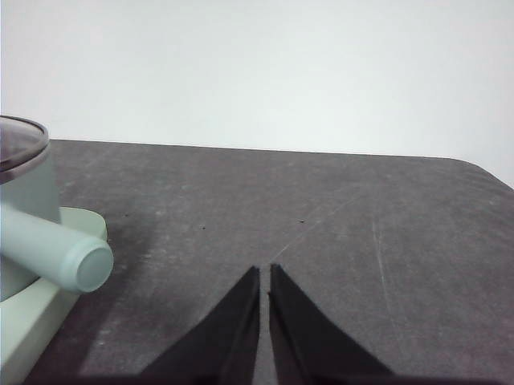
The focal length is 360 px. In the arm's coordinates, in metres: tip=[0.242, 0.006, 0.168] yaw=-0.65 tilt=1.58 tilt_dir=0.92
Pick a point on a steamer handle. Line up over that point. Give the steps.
Steamer handle: pixel (80, 265)
Going straight down, the gripper lands: below the picture
Error right in the picture ~ -0.095 m
Error up in the picture ~ 0.057 m
Picture right, in the arm's axes = (cos(yaw), sin(yaw)) = (cos(-0.65), sin(-0.65)) = (0.796, -0.605)
Picture up, in the arm's axes = (-sin(yaw), cos(yaw)) = (0.605, 0.796)
Move = error right * picture right + error up * picture up = -0.095 * (0.796, -0.605) + 0.057 * (0.605, 0.796) = (-0.041, 0.103) m
Target = tip + move = (0.242, 0.006) + (-0.041, 0.103) = (0.201, 0.109) m
Distance to move = sqrt((-0.041)**2 + 0.103**2) = 0.111 m
Lined up before the move (within 0.02 m)? 0.111 >= 0.02, so no
